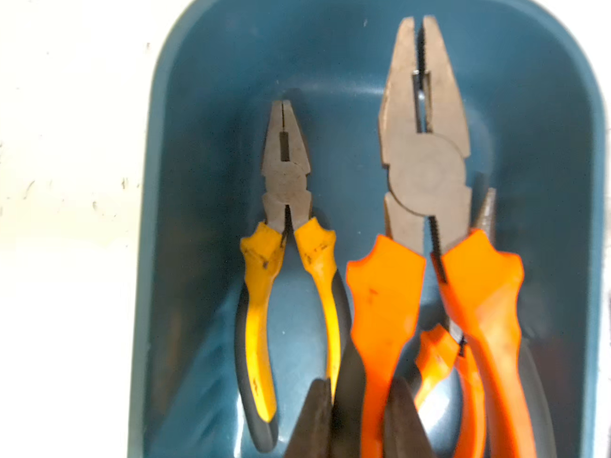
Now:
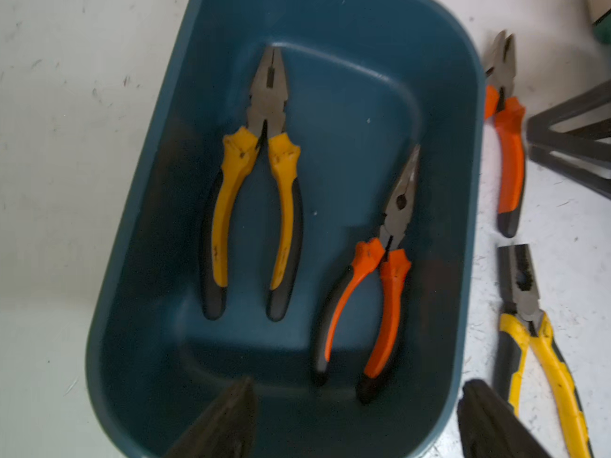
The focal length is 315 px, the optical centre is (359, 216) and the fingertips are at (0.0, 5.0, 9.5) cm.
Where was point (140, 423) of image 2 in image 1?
out of view
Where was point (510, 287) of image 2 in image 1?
out of view
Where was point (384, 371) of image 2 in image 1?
out of view
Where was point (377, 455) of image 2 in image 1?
out of view
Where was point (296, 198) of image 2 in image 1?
[339, 298]
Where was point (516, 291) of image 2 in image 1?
out of view
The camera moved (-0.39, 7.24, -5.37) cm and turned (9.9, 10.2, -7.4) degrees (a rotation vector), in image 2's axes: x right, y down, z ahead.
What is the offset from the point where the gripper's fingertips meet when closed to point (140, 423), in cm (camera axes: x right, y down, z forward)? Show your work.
Match in image 1: out of view, so can't triangulate
Depth ≈ 12.8 cm
Right of the camera ≈ -8.9 cm
Down from the camera ≈ 7.9 cm
From the fingertips = (right, down, depth) − fingertips = (-8.9, 7.9, 12.8) − (0.0, 5.0, 9.5) = (-8.9, 2.9, 3.3) cm
Between the fingers? no
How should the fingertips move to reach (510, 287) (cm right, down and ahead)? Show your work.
Match in image 1: out of view, so can't triangulate
Depth ≈ 23.4 cm
Right of the camera ≈ 11.3 cm
Down from the camera ≈ 4.9 cm
From the fingertips = (right, down, depth) − fingertips = (11.3, 4.9, 23.4) − (0.0, 5.0, 9.5) = (11.3, -0.1, 13.9) cm
Between the fingers? no
